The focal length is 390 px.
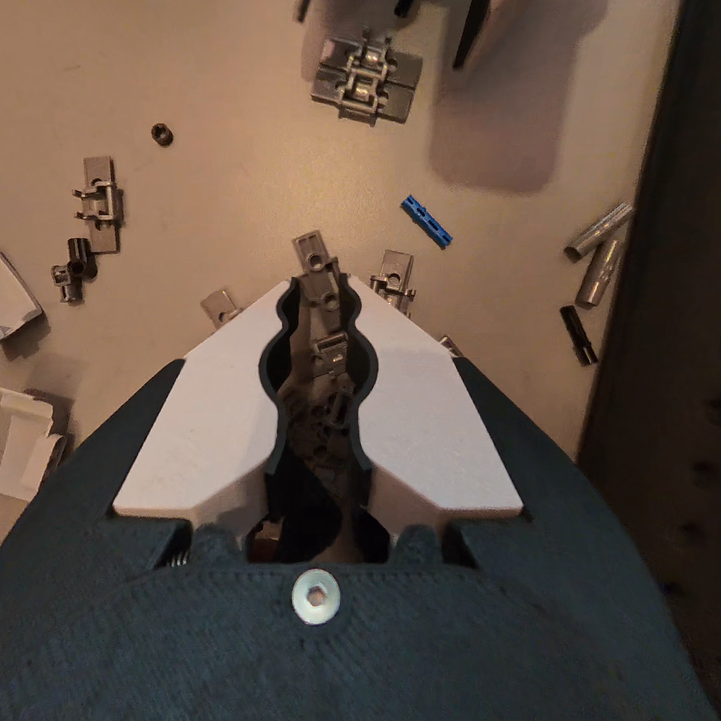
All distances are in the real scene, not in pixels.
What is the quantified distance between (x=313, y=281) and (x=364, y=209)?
0.114 ft

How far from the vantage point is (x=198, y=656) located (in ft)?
0.15

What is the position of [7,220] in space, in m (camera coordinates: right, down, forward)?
(-0.149, -0.059, 0.146)

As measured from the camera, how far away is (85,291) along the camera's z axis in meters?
0.15

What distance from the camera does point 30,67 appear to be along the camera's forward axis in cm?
13.7

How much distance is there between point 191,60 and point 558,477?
18.3 cm

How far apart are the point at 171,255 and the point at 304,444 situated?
0.309 ft

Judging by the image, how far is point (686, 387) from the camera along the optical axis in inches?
5.78

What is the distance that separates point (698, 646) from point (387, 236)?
18.0 cm

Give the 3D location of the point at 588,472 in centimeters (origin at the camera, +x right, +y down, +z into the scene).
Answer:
(8.4, 4.0, 16.3)

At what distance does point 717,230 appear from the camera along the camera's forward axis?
13.9cm

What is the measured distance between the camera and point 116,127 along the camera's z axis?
0.14 meters

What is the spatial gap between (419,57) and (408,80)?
1.0cm

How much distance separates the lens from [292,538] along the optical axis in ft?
0.56

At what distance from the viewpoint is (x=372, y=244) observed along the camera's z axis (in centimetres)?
15.4

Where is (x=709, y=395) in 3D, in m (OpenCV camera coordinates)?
(0.114, 0.010, 0.147)

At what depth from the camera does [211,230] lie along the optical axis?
150 mm

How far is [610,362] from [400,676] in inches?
5.68
